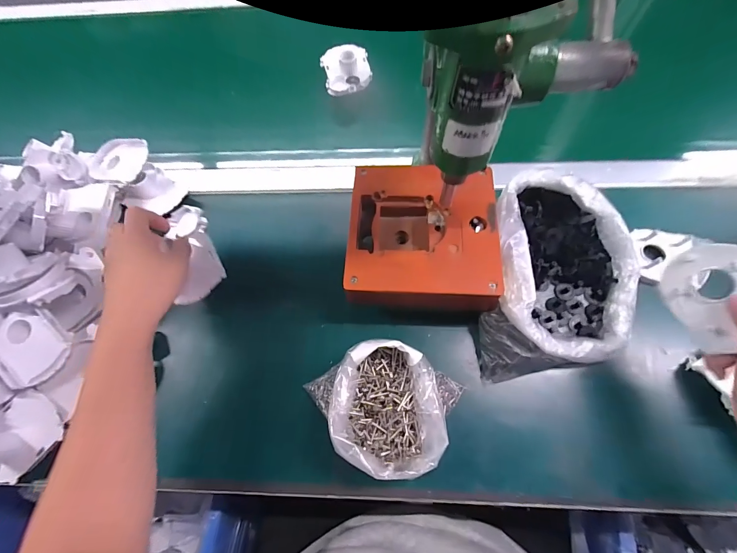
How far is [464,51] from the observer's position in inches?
6.88

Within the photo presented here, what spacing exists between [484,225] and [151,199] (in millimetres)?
405

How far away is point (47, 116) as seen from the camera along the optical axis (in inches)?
40.60

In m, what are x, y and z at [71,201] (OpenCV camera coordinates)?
(-0.365, -0.092, 0.414)

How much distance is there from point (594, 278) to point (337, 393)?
0.305 m

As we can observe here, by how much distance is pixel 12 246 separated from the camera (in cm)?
34.6

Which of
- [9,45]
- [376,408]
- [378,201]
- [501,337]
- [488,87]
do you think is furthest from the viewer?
[9,45]

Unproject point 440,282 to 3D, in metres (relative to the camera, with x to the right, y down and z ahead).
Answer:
(0.071, 0.006, 0.327)

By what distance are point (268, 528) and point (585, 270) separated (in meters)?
0.526

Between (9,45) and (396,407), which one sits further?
(9,45)

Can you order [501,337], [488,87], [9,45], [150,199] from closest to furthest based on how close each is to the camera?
[488,87] → [501,337] → [150,199] → [9,45]

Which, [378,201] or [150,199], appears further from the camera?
[150,199]

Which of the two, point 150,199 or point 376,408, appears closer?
point 376,408

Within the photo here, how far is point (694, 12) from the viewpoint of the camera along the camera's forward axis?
863mm

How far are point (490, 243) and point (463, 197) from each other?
0.194 feet

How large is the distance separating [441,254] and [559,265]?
0.506 feet

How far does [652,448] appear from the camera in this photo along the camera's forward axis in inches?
13.57

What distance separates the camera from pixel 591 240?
1.266 ft

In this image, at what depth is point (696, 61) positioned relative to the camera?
3.086ft

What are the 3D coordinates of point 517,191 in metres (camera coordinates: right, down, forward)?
(0.169, -0.095, 0.378)

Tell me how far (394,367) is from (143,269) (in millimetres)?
244

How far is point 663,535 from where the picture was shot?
0.573 metres

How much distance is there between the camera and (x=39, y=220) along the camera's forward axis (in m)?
0.350
